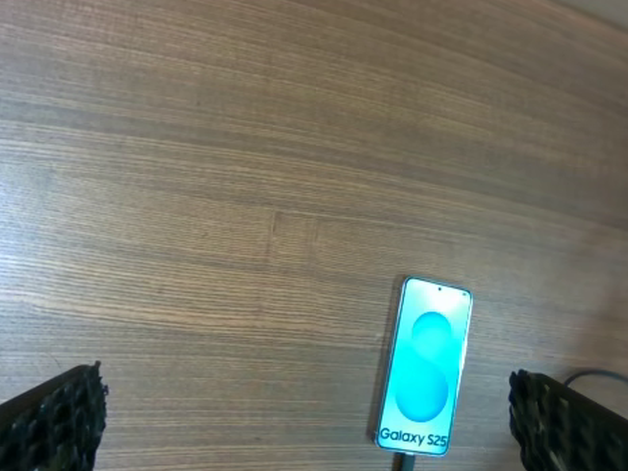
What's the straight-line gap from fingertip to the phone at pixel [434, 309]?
0.314 meters
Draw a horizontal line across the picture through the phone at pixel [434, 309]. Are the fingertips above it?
no
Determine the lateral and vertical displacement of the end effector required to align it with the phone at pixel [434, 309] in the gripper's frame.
0.105 meters right / 0.157 meters down
